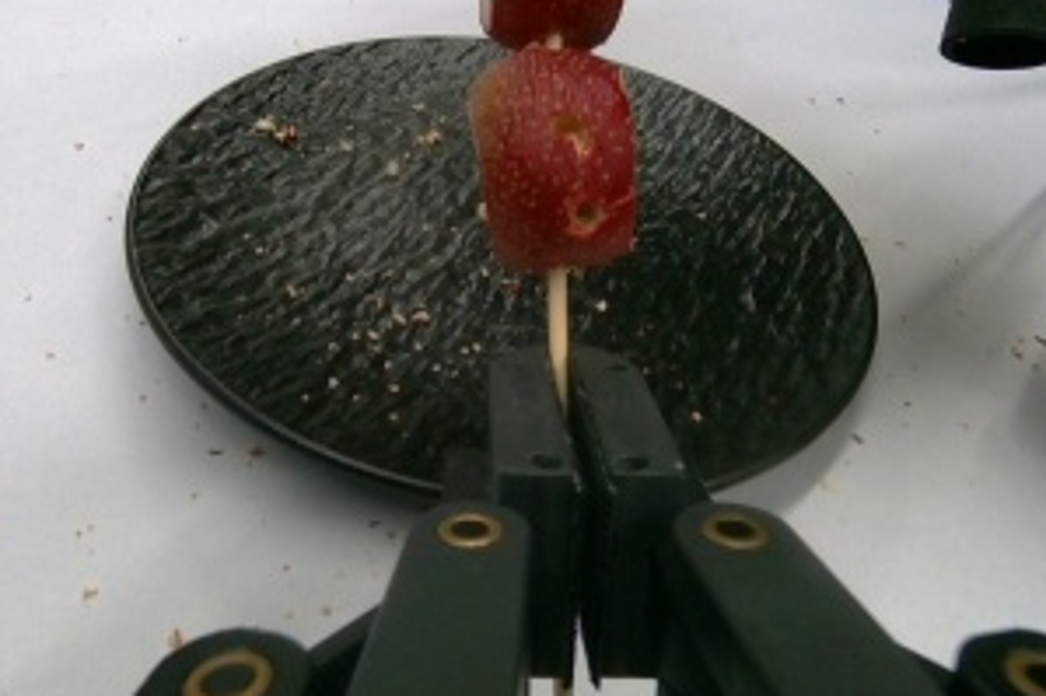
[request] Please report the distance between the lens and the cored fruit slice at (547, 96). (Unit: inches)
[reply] It's roughly 3.6in from the lens.
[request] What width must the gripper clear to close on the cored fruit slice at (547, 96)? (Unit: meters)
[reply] Maybe 0.019m.
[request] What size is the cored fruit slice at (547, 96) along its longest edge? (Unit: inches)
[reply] 1.1in.
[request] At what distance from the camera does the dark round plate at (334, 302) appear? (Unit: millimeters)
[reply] It's roughly 199mm from the lens.
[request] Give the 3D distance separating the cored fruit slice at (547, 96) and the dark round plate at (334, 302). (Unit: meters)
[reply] Roughly 0.119m in a straight line.
